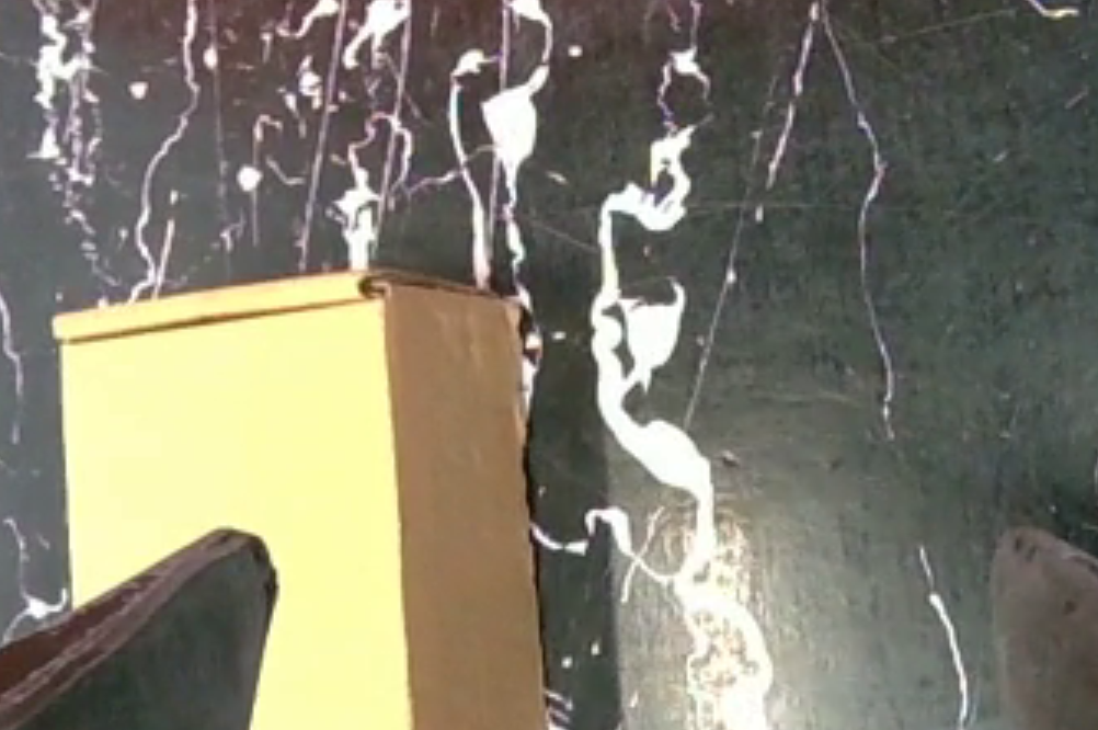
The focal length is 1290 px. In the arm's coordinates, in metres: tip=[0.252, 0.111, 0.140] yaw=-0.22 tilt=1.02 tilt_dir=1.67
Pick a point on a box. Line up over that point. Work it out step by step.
Box: pixel (330, 415)
Where the gripper would land: (923, 542)
Gap right in the image ≈ -0.105 m
Gap up in the image ≈ 0.026 m
Image right, in the arm's axes = (cos(yaw), sin(yaw)) = (cos(-0.22), sin(-0.22)) = (0.976, -0.218)
Image up, in the arm's axes = (-sin(yaw), cos(yaw)) = (0.218, 0.976)
Move = gap right × image right + gap up × image up = -0.105 × (0.976, -0.218) + 0.026 × (0.218, 0.976) = (-0.097, 0.048) m
Target = tip + move = (0.252, 0.111) + (-0.097, 0.048) = (0.155, 0.159) m
Length of the move = √((-0.097)² + 0.048²) = 0.108 m
Already lined up (within 0.02 m)? 0.108 ≥ 0.02, so no
